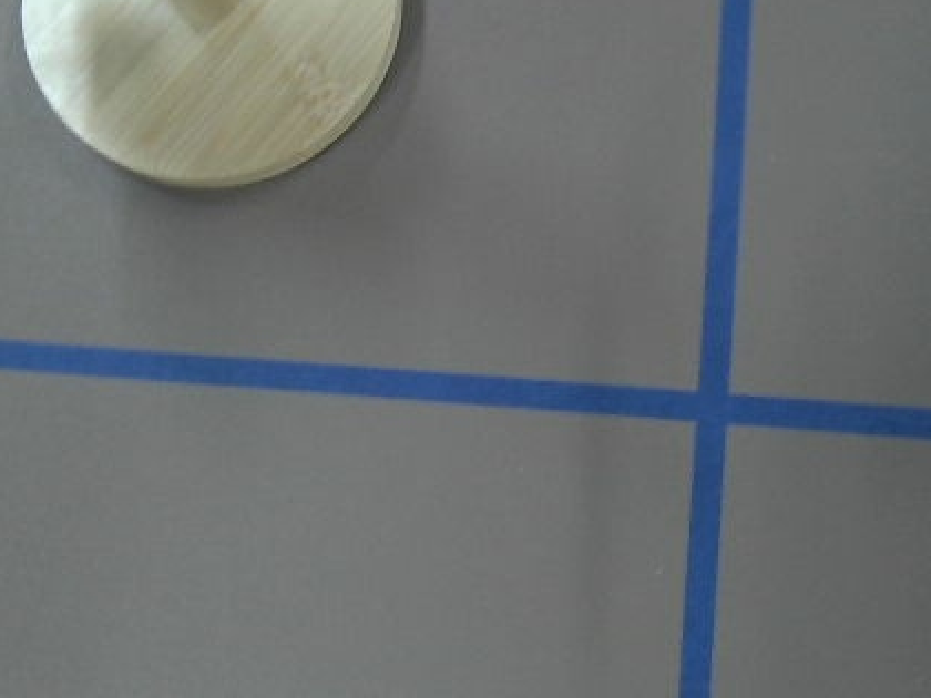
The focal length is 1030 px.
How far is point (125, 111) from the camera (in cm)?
34.7
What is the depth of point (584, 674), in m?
0.333
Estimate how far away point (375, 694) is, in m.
0.336
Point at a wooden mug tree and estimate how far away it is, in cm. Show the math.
Pixel: (209, 38)
Edge pixels: (25, 44), (395, 44)
Apparent size = 395 - 25 = 370 px
Physical size ≈ 12.8 cm
Depth = focal length · physical size / apparent size = 1030 · 12.8 / 370 = 35.6 cm
